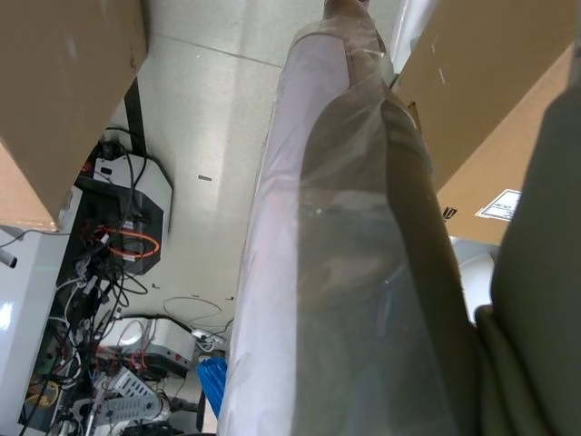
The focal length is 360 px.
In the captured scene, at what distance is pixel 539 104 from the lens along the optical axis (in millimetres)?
307

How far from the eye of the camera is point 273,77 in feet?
2.76

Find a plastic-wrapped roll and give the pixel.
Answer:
(345, 272)
